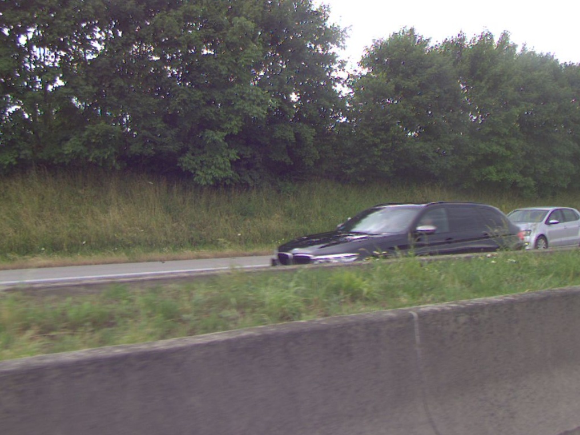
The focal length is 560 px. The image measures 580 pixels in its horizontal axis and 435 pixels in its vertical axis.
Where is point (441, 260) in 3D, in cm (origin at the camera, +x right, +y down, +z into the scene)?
(150, 41, 596)

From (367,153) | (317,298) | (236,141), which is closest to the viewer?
(317,298)

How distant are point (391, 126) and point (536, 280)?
25176 millimetres

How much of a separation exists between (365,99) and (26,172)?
17.1 metres

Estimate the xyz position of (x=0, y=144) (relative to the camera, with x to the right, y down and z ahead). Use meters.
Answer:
(-10.62, -2.57, 19.35)

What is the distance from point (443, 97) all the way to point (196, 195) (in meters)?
16.5

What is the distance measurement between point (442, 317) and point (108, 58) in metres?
19.5

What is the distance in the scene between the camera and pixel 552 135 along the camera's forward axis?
39247 millimetres

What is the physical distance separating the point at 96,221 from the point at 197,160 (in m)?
5.71

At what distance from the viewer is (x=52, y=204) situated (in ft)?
63.1

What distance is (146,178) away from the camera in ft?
78.5

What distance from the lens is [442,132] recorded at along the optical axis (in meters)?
33.0

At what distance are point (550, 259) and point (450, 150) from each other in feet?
96.6

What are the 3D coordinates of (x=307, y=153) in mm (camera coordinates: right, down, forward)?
(774, -2909, 26540)

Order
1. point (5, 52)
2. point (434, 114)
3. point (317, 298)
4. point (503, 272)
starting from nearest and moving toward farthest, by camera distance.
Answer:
point (317, 298)
point (503, 272)
point (5, 52)
point (434, 114)

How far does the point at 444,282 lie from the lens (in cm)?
441

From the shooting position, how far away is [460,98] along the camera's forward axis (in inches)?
1316

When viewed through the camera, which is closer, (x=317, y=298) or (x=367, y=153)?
(x=317, y=298)

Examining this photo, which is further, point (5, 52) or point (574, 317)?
point (5, 52)

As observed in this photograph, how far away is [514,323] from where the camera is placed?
3.74 metres

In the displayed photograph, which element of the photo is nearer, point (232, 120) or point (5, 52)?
point (5, 52)

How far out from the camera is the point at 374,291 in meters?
4.11

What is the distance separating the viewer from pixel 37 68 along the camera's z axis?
19.2m
